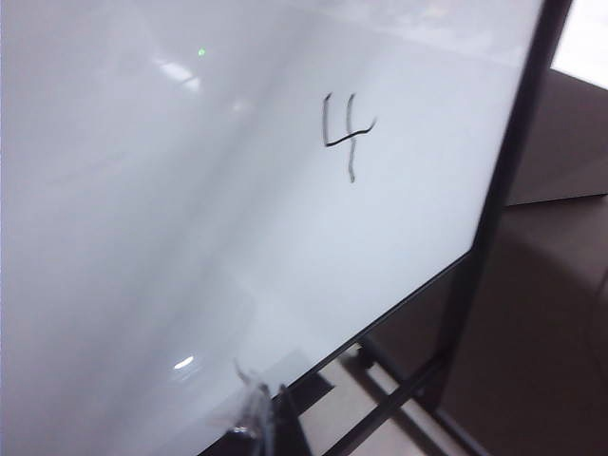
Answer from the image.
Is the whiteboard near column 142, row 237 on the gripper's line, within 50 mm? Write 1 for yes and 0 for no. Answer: 0
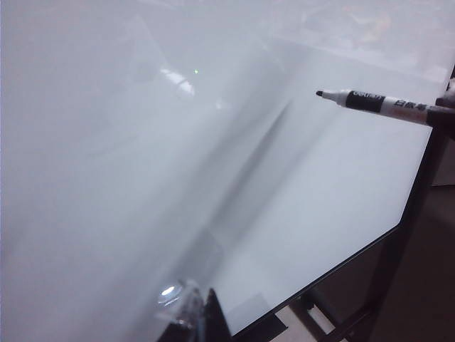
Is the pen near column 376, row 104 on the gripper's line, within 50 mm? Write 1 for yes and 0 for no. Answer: 0
